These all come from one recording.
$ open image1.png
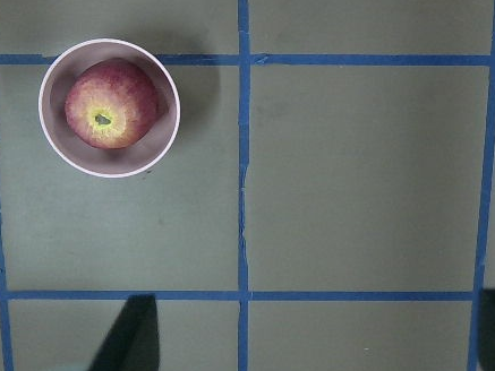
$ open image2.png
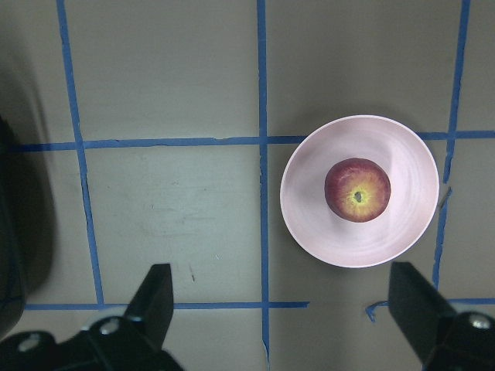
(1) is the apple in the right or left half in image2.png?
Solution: right
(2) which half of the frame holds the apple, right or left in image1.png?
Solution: left
